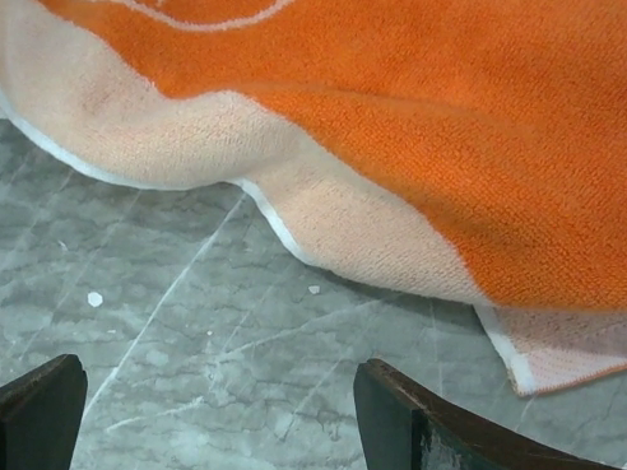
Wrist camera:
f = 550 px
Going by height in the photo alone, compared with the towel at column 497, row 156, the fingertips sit lower.
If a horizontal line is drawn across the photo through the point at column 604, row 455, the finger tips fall above it.
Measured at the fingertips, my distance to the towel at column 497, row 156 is 11.9cm.
